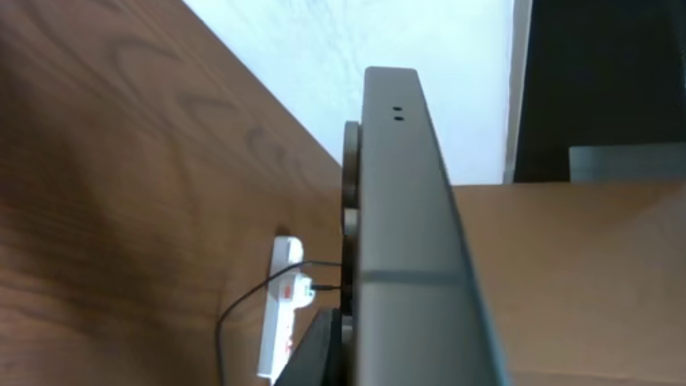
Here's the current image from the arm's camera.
**Question:** What's the distance to pixel x=230, y=222 from the camera position, in cm? Roughly is fine. Don't use digits.
**Answer:** Fifty-nine centimetres.

**Question:** How far are pixel x=497, y=301 and pixel x=49, y=185 from each other, in cm? Roughly is fine. Don't use digits.
**Answer:** Eighty-six centimetres.

**Question:** Which is the far one, pixel x=639, y=340 or pixel x=77, y=351?
**Answer:** Pixel x=639, y=340.

**Question:** Hey, which is nearer the camera, pixel x=49, y=185 or pixel x=497, y=301?
**Answer:** Pixel x=49, y=185.

**Question:** Report the depth value at pixel x=624, y=77. [cm] Roughly is fine. Don't use digits.
**Answer:** Sixty-six centimetres.

**Question:** How far into the scene is pixel x=258, y=114, counting from the camera, in cm? Roughly is fine. Don't use digits.
**Answer:** Sixty-six centimetres.

